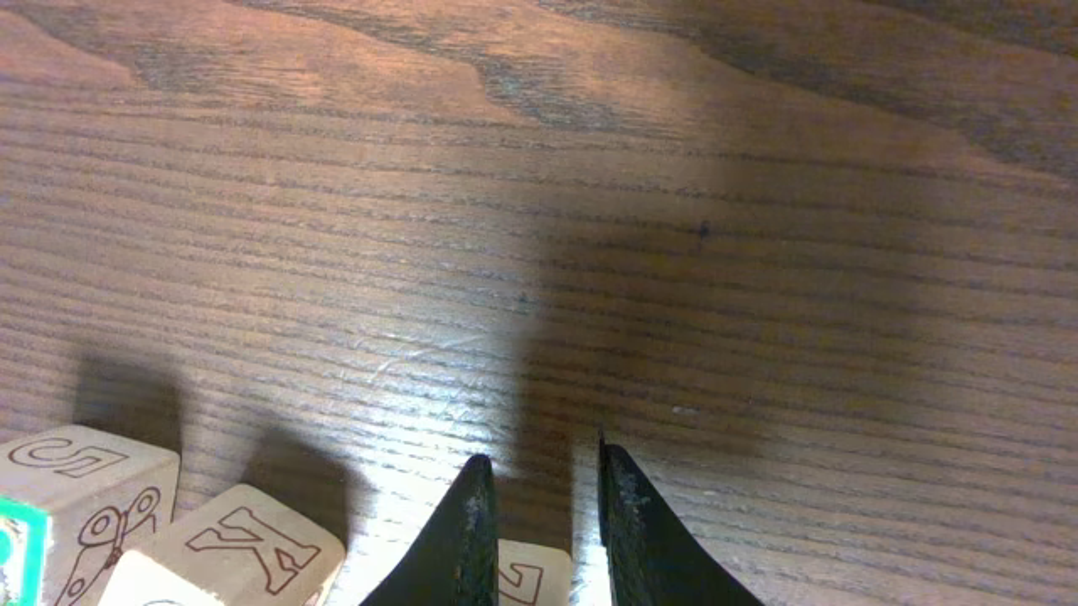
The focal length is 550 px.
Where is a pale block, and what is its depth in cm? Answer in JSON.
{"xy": [245, 554], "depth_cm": 10.3}
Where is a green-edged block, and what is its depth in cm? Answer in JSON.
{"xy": [31, 554], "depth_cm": 9.7}
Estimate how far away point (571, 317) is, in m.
0.111
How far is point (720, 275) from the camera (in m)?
0.106
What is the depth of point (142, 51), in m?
0.121
